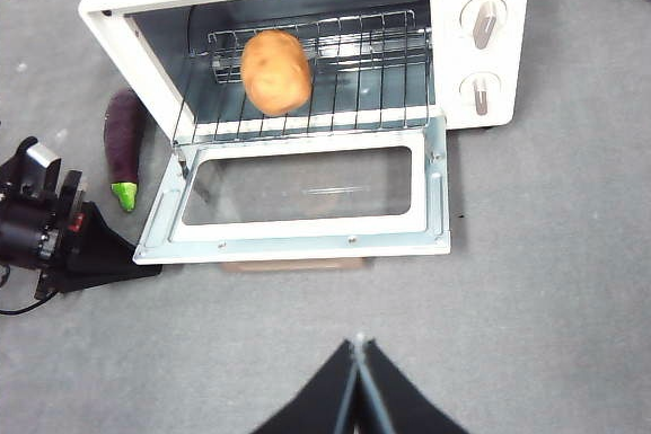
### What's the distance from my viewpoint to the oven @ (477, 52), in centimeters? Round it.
43 centimeters

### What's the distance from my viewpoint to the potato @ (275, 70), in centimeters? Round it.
45 centimeters

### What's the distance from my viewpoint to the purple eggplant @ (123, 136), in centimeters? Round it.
57 centimeters

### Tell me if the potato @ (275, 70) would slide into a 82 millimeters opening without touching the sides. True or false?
True

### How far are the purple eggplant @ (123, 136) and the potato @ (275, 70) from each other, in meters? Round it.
0.23 meters

